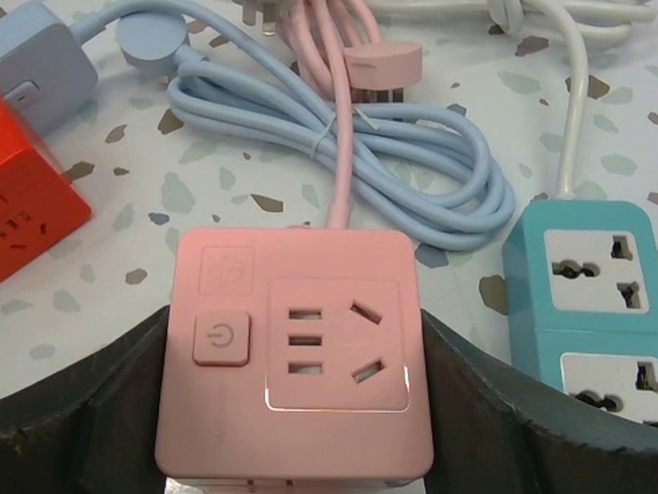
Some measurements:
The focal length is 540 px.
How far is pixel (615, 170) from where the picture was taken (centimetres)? 26.0 centimetres
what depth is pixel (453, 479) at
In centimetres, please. 10.4 centimetres
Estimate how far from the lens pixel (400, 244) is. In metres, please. 0.135 metres
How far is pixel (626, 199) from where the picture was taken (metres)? 0.253 metres
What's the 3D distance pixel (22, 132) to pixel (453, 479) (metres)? 0.205 metres
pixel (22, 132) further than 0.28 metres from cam Nope
